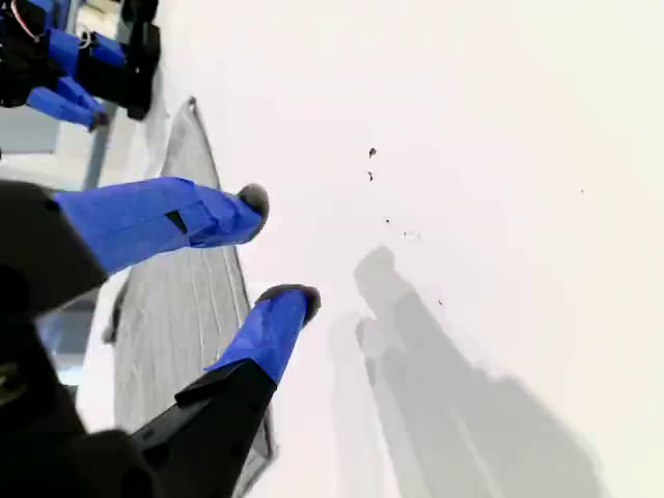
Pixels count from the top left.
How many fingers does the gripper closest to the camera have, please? Two fingers.
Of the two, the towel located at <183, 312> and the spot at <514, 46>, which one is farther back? The towel located at <183, 312>.
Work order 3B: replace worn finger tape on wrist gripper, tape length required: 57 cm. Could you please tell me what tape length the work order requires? 57 cm.
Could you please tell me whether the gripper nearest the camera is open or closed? The gripper is open, with a gap between its two fingertips.
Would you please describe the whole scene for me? A black gripper with blue-wrapped fingers and dark tips is held over a bright white surface, casting a shadow on it. A grey piece of cloth lies on the left, and a few small dark specks are scattered on the white surface. Another black and blue mechanism is partly visible in the upper left corner.
